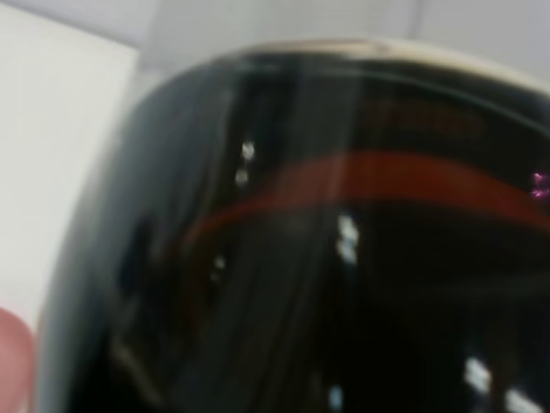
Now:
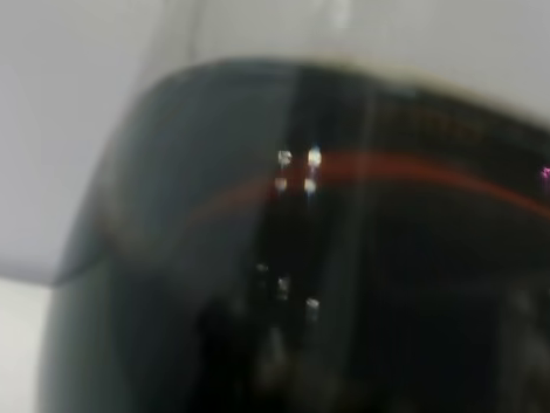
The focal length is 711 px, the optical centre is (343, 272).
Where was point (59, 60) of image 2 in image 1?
out of view
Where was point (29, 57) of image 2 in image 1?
out of view
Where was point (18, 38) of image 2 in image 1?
out of view
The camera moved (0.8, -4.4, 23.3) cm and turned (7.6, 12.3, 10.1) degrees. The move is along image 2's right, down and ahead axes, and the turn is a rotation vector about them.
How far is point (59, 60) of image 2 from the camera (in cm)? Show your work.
In image 1: out of view, so can't triangulate
Depth by eye ≈ 30.8 cm
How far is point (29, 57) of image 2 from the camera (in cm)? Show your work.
In image 1: out of view, so can't triangulate
Depth by eye ≈ 30.7 cm
